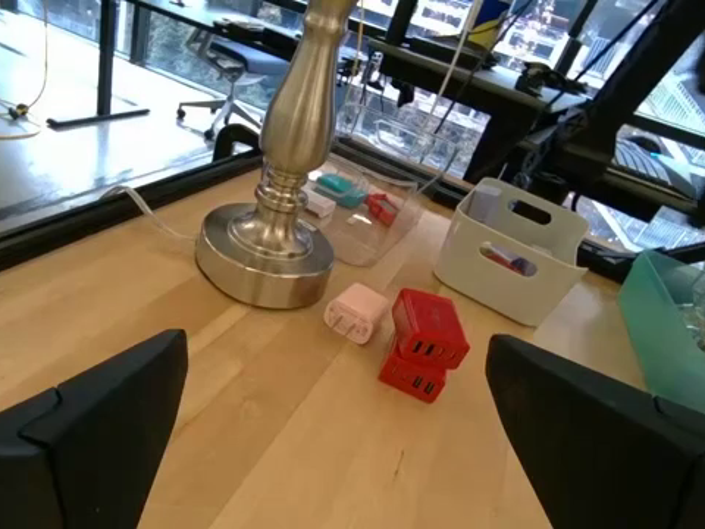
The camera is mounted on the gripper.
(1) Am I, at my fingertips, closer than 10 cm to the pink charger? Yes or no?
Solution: No
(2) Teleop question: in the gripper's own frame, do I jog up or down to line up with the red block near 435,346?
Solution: Down
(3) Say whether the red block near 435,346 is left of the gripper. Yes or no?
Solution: No
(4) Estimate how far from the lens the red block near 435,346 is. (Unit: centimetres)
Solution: ~34.3 cm
